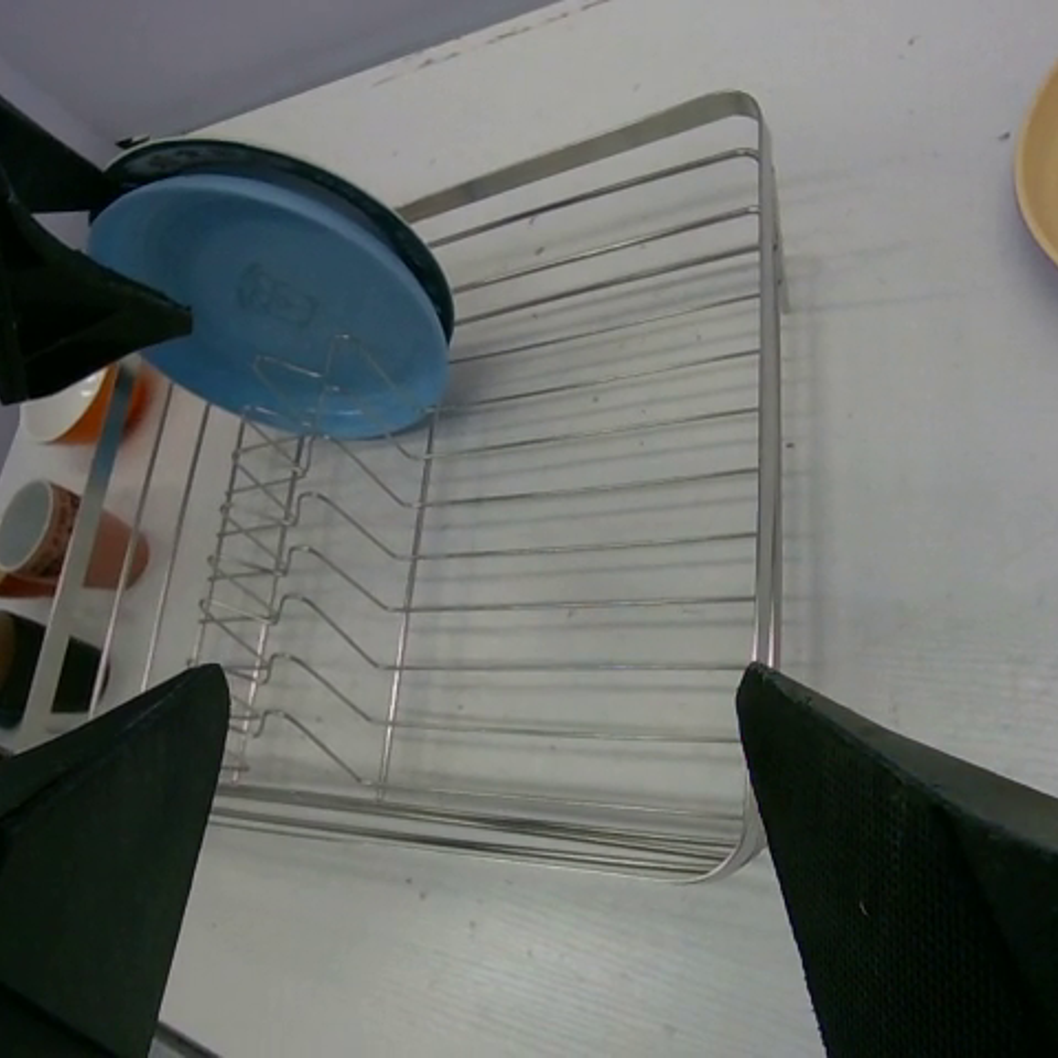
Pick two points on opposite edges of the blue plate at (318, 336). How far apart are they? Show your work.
Real span ≈ 19.0 cm
Edges: (98, 218), (441, 390)
Span in pixels = √((441 - 98)² + (390 - 218)²) = 384 px
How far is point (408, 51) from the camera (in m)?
0.70
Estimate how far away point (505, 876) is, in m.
0.41
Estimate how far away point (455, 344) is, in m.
0.54
